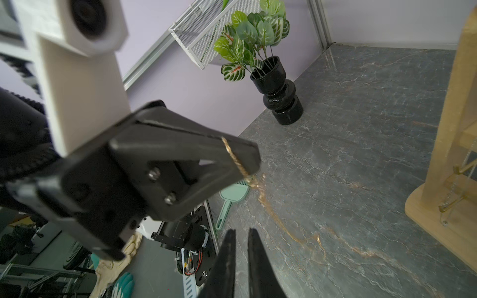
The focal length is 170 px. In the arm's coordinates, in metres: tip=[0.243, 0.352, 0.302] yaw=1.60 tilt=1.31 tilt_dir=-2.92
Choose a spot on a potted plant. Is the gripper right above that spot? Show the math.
Potted plant: pixel (256, 31)
Spot straight below the gripper: (346, 295)
Gap right in the image: about 0.027 m (measured in the arm's xy plane; from this camera angle, the point appears left of the landing spot)
Gap up in the image: about 0.426 m
Image right, in the arm's axes = (cos(yaw), sin(yaw)) = (cos(1.60), sin(1.60)) = (-0.029, 1.000)
Image up, in the arm's axes = (-sin(yaw), cos(yaw)) = (-1.000, -0.029)
Move = gap right * image right + gap up * image up = 0.027 * (-0.029, 1.000) + 0.426 * (-1.000, -0.029) = (-0.427, 0.015) m
Goal = tip + move = (0.243, 0.352) + (-0.427, 0.015) = (-0.184, 0.367) m
Distance to move = sqrt((-0.427)^2 + 0.015^2) = 0.427 m
Lined up (within 0.02 m)? 0.427 >= 0.02, so no
